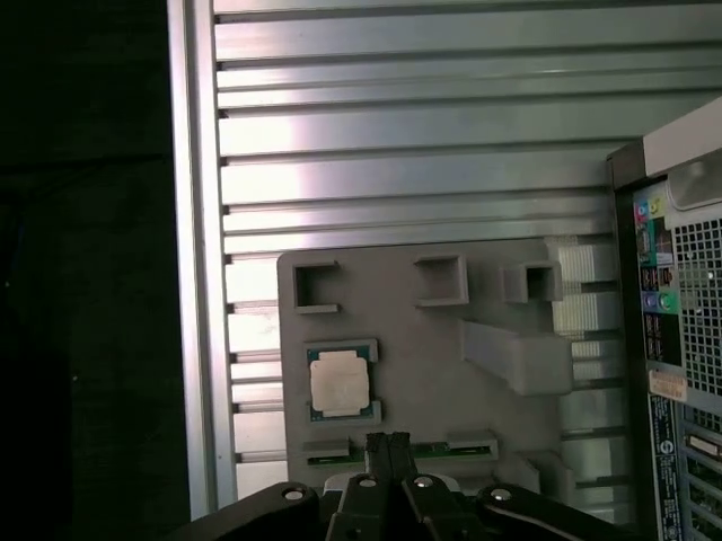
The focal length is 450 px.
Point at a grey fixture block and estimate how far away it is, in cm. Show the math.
Pixel: (533, 363)
Endpoints: (512, 389), (520, 333)
Apparent size = sqrt((520 - 512)**2 + (389 - 333)**2) = 57 px
Real size ~ 2.8 cm
Depth = focal length * real size / apparent size = 450 * 2.8 / 57 = 22.1 cm
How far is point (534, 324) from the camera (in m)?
0.358
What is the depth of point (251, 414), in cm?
35.6
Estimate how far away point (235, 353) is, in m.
0.360
